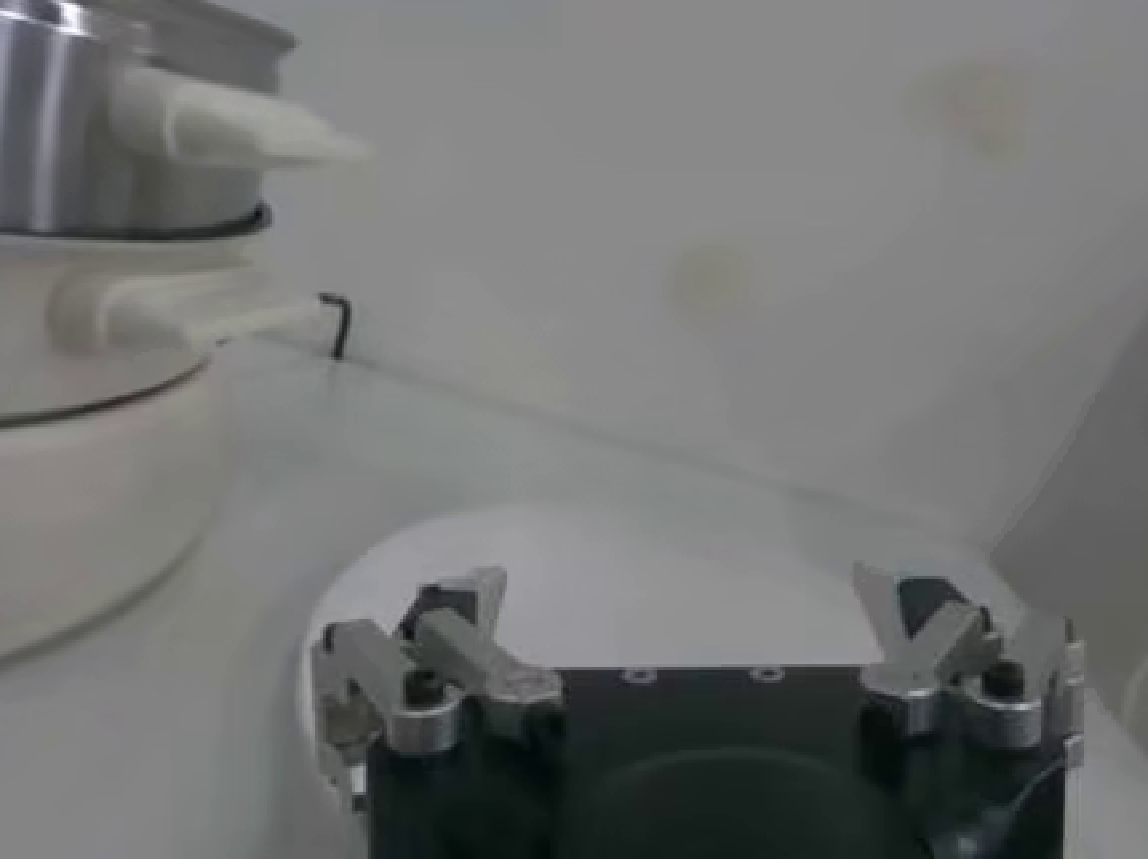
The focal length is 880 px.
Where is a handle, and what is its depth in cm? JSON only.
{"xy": [204, 124], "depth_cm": 24.6}
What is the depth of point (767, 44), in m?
0.640
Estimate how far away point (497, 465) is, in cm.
57.6
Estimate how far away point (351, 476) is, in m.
0.502
